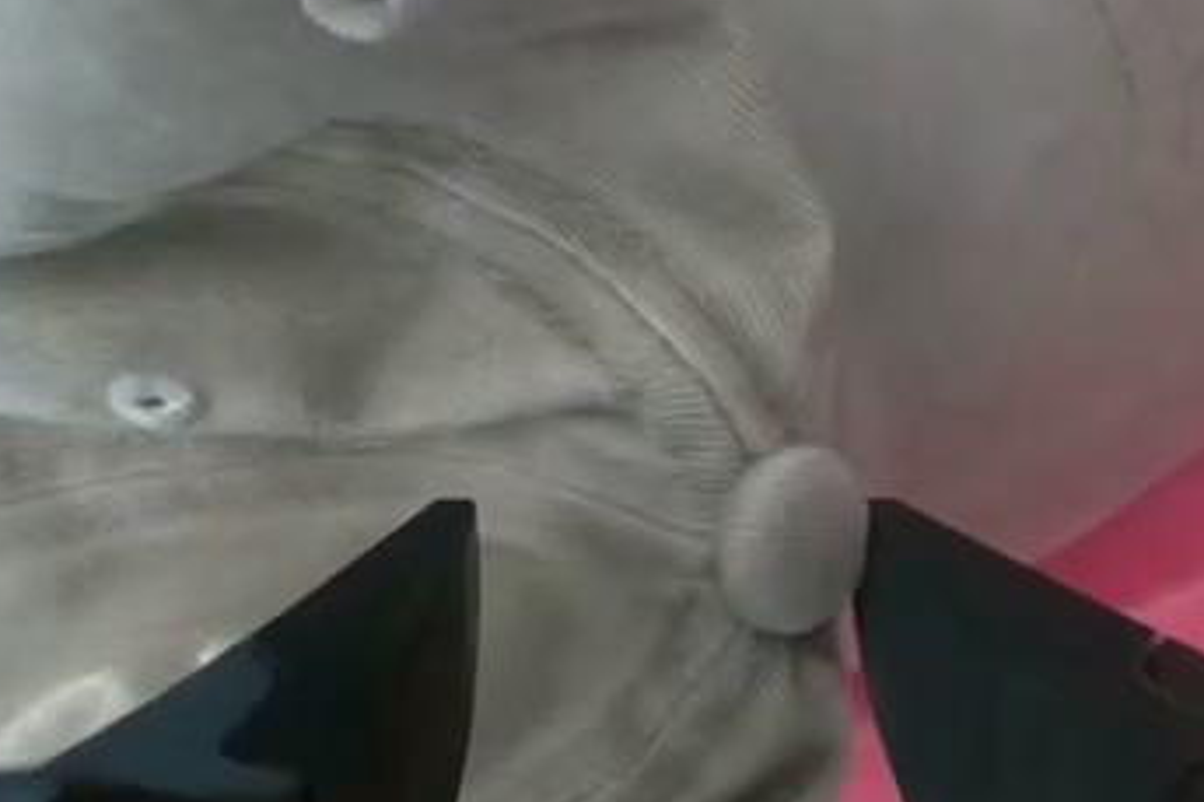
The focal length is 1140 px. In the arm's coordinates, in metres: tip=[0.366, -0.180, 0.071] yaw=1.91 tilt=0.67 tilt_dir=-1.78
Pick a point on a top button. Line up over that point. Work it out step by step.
Top button: at (789, 534)
Where the gripper would land: (674, 559)
Gap right in the image ≈ 0.013 m
Gap up in the image ≈ 0.004 m
Image right, in the arm's axes = (cos(yaw), sin(yaw)) = (cos(1.91), sin(1.91)) = (-0.333, 0.943)
Image up, in the arm's axes = (-sin(yaw), cos(yaw)) = (-0.943, -0.333)
Move = gap right * image right + gap up * image up = 0.013 * (-0.333, 0.943) + 0.004 * (-0.943, -0.333) = (-0.008, 0.011) m
New position = tip + move = (0.366, -0.180) + (-0.008, 0.011) = (0.358, -0.169) m
Length of the move = sqrt((-0.008)^2 + 0.011^2) = 0.014 m
Lined up before the move (within 0.02 m)? 0.014 < 0.02, so yes
